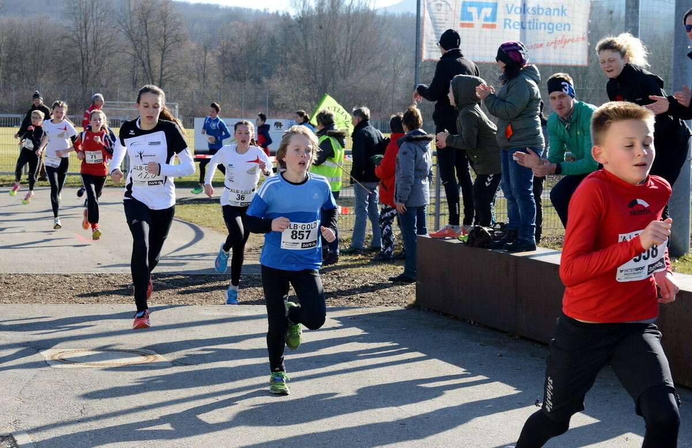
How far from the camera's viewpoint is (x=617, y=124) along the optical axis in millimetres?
3760

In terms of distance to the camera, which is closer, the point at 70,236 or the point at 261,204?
the point at 261,204

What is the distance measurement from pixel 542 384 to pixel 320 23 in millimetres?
70121

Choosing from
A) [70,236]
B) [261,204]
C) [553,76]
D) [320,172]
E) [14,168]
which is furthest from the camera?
[14,168]

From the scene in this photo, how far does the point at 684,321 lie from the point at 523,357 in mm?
1380

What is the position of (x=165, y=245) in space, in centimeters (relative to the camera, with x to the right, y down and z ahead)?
(-289, 35, 1345)

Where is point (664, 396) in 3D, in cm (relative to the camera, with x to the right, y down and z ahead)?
(132, 72, 349)

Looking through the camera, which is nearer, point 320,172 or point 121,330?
point 121,330

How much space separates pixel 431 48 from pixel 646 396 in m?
13.1

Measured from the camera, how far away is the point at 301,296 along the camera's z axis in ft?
19.2

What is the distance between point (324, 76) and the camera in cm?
7219

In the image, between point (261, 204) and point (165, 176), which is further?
point (165, 176)

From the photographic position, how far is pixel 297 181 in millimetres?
5871

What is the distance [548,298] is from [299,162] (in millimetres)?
2646

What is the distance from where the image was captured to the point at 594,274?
3.65 m

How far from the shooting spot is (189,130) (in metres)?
37.6

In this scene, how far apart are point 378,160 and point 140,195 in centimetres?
496

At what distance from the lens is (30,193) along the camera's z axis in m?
18.4

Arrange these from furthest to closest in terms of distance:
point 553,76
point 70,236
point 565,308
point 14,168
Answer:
point 14,168 → point 70,236 → point 553,76 → point 565,308

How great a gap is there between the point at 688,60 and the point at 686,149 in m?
5.09

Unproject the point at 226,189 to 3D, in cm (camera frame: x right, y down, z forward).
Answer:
(-131, -38, 924)

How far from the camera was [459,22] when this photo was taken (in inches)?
661

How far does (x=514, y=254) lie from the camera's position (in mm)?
7535
